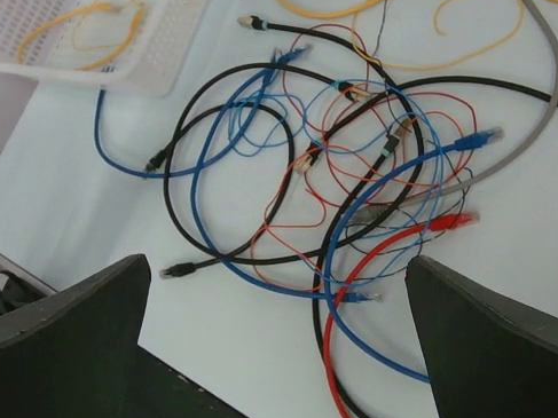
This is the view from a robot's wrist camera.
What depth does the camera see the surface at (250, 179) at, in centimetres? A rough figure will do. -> 51 centimetres
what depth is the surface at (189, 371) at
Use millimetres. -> 470 millimetres
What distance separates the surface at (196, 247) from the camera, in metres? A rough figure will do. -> 0.51 metres
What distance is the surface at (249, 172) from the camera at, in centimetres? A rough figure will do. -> 51 centimetres
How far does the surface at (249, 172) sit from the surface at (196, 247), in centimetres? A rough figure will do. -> 10 centimetres
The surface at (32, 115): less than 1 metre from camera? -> Yes
